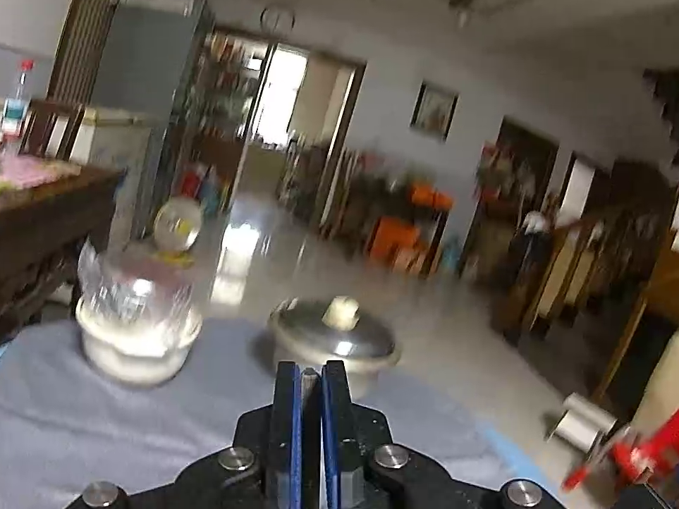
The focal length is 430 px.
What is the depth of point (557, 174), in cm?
497.9
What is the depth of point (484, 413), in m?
1.950
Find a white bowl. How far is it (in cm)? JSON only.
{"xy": [135, 350], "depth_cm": 51.0}
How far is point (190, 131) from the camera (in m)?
3.883
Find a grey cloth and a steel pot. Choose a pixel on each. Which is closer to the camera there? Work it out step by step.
Grey cloth: at (37, 434), depth ~ 39.6 cm
Steel pot: at (333, 342), depth ~ 63.3 cm
Compare the depths: 39.6 < 63.3
Answer: grey cloth
